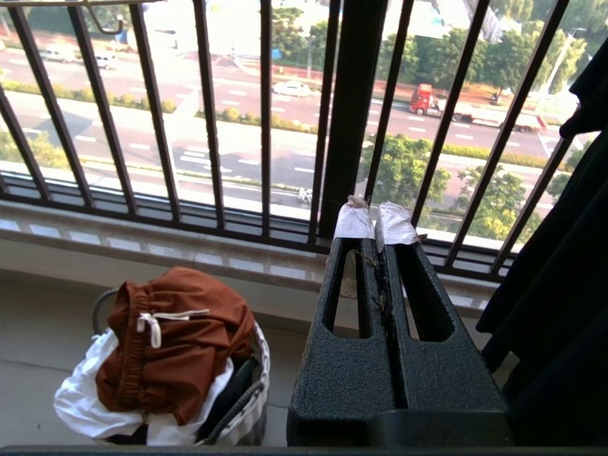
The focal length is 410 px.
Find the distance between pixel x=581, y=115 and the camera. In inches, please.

It's roughly 19.9 in from the lens.

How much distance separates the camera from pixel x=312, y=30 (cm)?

The depth is 79.9 cm.

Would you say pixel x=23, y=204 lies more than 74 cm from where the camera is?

Yes.

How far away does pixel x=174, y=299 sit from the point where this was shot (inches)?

The camera is 33.0 in from pixel x=174, y=299.

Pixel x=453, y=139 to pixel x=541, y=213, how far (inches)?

I get 12.3 in.

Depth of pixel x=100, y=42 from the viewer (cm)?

Estimated at 89.2 cm.

